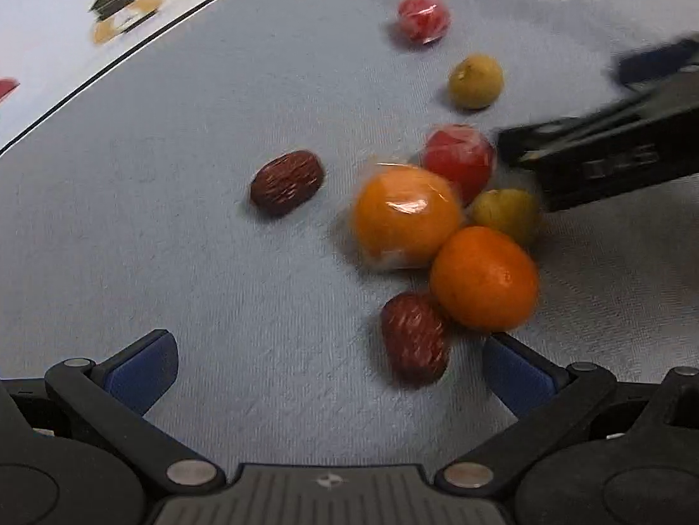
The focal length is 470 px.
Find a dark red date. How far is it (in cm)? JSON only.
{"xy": [415, 338], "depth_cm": 14.1}
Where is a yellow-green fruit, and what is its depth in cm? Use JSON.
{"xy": [506, 214], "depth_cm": 16.1}
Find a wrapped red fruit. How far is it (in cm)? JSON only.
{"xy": [423, 17], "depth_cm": 23.7}
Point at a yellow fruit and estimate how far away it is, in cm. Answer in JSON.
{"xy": [475, 80], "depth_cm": 20.4}
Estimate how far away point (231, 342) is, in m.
0.156
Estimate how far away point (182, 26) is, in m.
0.281
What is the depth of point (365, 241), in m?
0.161
